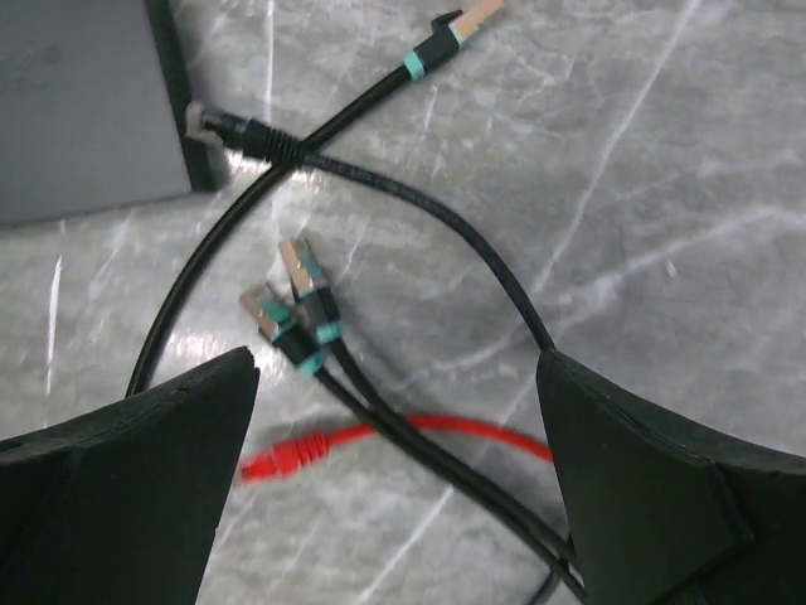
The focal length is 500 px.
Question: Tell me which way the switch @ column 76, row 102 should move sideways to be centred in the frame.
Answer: right

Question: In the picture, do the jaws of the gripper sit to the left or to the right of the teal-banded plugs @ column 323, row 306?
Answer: right

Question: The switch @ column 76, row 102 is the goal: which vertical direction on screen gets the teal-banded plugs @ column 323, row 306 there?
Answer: up

